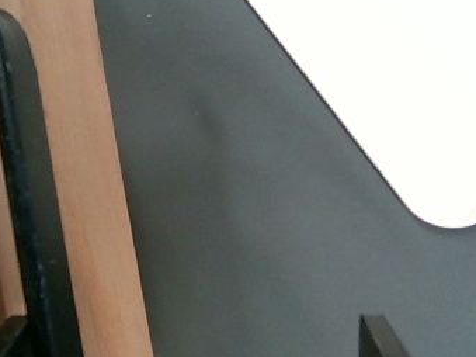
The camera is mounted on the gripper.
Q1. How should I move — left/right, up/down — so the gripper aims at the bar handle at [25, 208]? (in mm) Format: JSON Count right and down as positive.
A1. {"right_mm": -42, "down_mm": -37}

